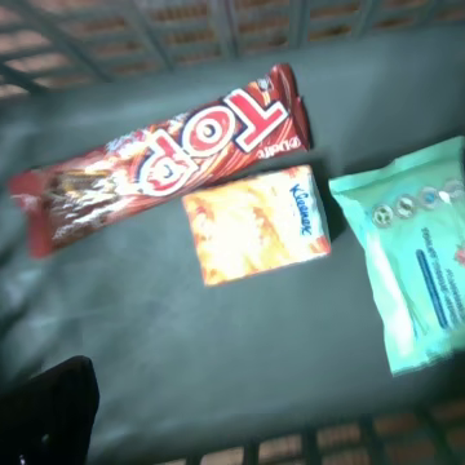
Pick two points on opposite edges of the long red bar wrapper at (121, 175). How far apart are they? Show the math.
True span ≈ 17.2 cm
Edge pixels: (25, 215), (301, 103)
Span in the image = √((301 - 25)² + (215 - 103)²) = 298 px
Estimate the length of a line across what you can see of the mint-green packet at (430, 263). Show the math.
True span ≈ 11.9 cm
Edge pixels: (396, 160), (459, 349)
Span in the image = √((459 - 396)² + (349 - 160)²) = 199 px
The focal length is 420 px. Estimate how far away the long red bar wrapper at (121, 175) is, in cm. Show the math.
Distance from the camera = focal length · true span / span in the image = 420 · 17.2 / 298 = 24.2 cm
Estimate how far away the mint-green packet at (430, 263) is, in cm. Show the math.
Distance from the camera = focal length · true span / span in the image = 420 · 11.9 / 199 = 25.1 cm
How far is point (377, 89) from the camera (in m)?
0.252
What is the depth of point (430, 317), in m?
0.248
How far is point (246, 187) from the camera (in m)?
0.228
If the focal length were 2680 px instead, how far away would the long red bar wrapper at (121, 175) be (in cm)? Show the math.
Distance from the camera = focal length · true span / span in the image = 2680 · 17.2 / 298 = 154.7 cm
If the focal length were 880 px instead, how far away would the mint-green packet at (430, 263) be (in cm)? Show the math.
Distance from the camera = focal length · true span / span in the image = 880 · 11.9 / 199 = 52.6 cm
